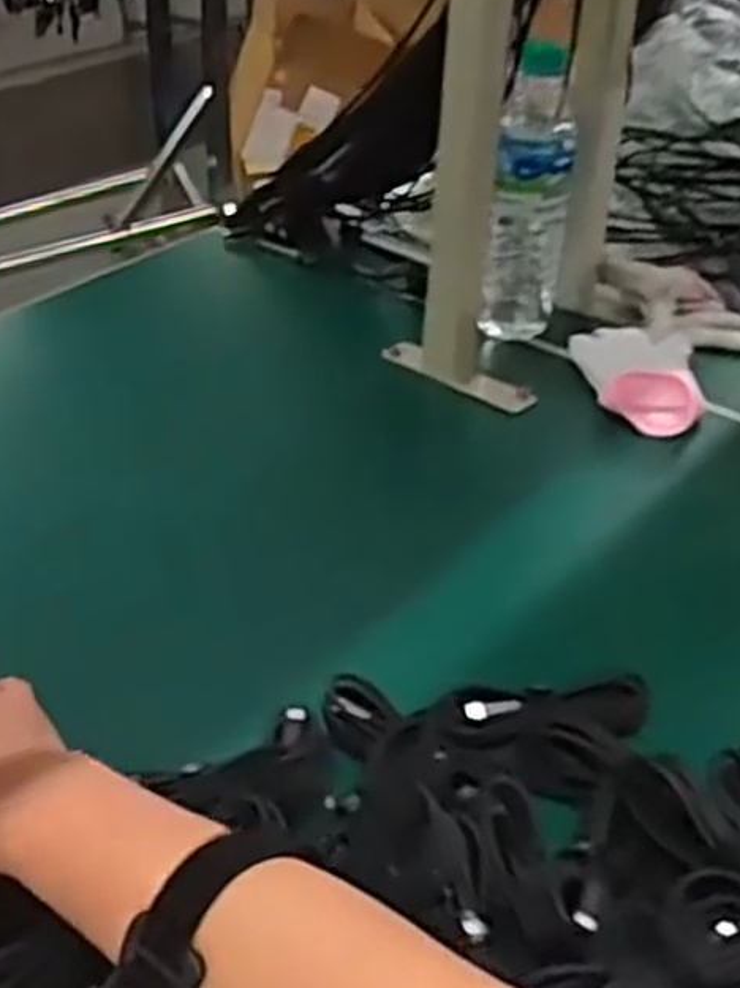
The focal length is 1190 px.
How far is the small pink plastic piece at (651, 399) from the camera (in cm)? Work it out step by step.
Edges: (599, 404), (705, 401)
True span: about 7.3 cm
Apparent span = sqrt((705 - 599)^2 + (404 - 401)^2) = 106 px
Distance = focal length * true span / apparent span = 1190 * 7.3 / 106 = 82.0 cm
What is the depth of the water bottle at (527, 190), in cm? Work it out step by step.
Edges: (548, 37), (515, 341)
True span: about 23.1 cm
Apparent span = sqrt((548 - 515)^2 + (341 - 37)^2) = 306 px
Distance = focal length * true span / apparent span = 1190 * 23.1 / 306 = 89.8 cm
